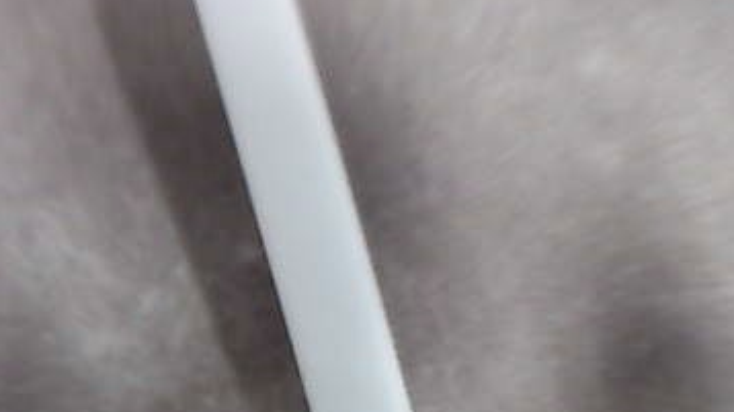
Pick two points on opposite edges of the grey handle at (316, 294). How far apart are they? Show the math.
True size ~ 2.0 cm
Edges: (281, 304), (376, 278)
Size in the image = sqrt((376 - 281)**2 + (304 - 278)**2) = 98 px
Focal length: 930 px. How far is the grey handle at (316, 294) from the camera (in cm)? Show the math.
Depth = focal length * true size / size in the image = 930 * 2.0 / 98 = 19.0 cm
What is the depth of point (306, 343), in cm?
17.9
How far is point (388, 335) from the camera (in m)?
0.187
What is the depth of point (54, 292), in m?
0.187
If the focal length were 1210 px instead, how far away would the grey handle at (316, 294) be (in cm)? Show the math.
Depth = focal length * true size / size in the image = 1210 * 2.0 / 98 = 24.7 cm
